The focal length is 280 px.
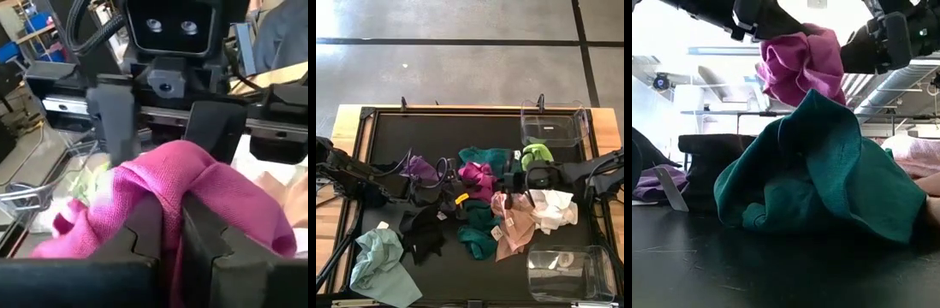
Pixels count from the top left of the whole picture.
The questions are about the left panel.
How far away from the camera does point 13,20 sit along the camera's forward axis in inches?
174.23

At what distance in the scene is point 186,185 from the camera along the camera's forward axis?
9.6 centimetres

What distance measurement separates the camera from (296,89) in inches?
5.77

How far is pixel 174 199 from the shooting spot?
0.090m

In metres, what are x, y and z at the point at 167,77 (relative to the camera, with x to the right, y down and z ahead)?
(0.007, -0.042, 0.154)

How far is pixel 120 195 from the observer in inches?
3.85

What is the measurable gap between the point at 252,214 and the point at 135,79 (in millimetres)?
101

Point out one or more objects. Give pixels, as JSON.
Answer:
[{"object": "magenta towel", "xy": [210, 201]}]

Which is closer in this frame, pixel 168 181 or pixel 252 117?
pixel 168 181

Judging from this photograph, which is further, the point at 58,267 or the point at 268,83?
the point at 268,83

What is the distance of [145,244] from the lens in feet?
0.211

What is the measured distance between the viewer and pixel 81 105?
6.82 inches

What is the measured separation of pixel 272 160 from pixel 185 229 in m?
0.126

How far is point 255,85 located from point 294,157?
42.0 cm

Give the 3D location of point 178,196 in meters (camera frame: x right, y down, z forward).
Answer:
(0.008, 0.014, 0.091)

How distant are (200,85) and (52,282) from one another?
146mm

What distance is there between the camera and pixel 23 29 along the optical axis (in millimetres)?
4525

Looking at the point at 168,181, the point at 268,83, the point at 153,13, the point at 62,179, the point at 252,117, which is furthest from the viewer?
the point at 268,83
